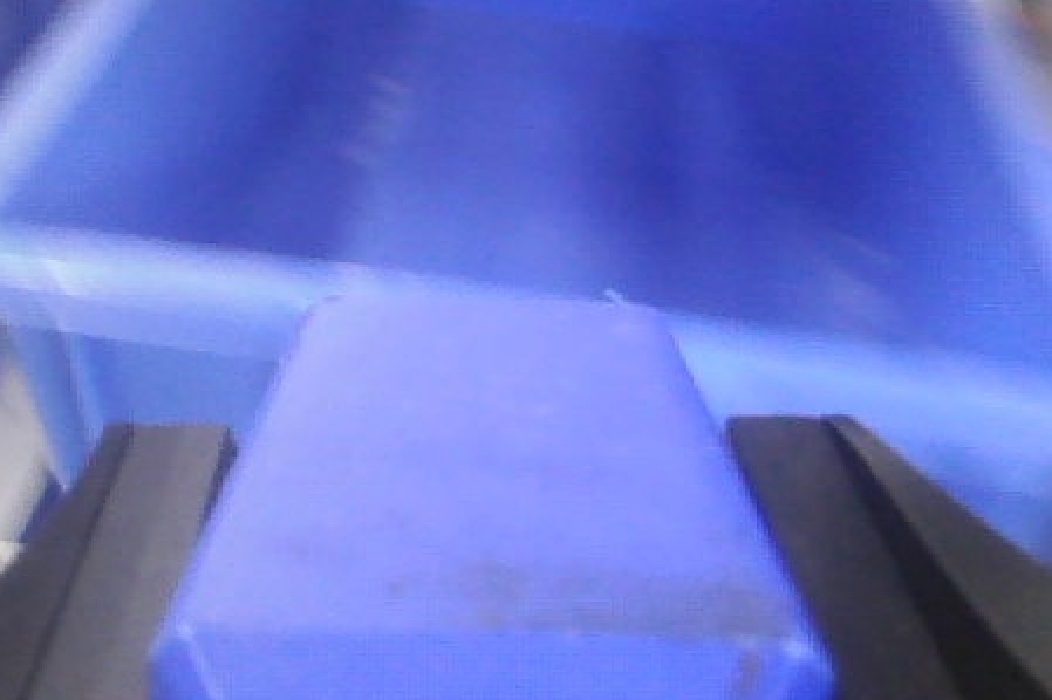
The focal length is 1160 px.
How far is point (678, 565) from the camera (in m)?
0.076
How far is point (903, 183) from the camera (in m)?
0.519
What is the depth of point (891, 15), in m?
0.575
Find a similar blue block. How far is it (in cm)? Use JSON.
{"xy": [490, 527], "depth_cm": 7.9}
